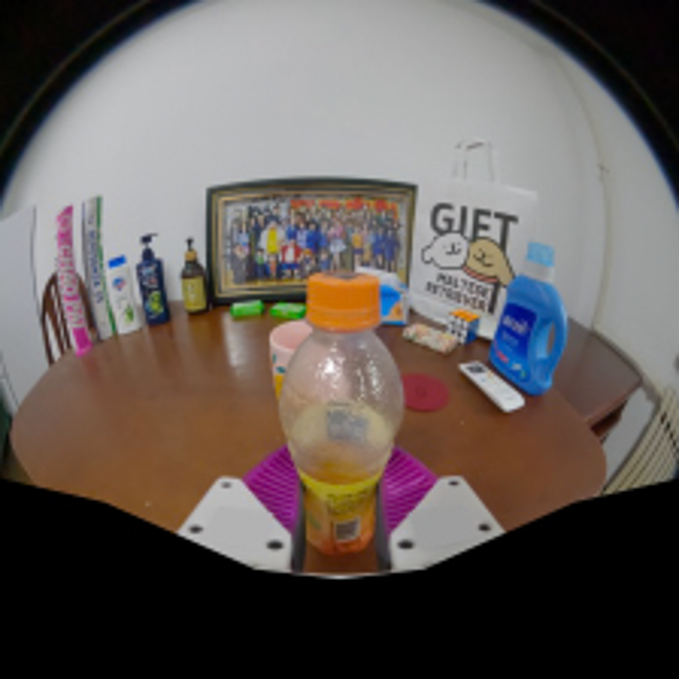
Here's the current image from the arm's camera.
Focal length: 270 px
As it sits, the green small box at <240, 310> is twenty-six millimetres tall.
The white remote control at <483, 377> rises twenty millimetres from the table.
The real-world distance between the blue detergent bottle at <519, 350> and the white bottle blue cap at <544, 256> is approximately one hundred sixty-six millimetres.
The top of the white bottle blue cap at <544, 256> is two hundred thirty-nine millimetres above the table.
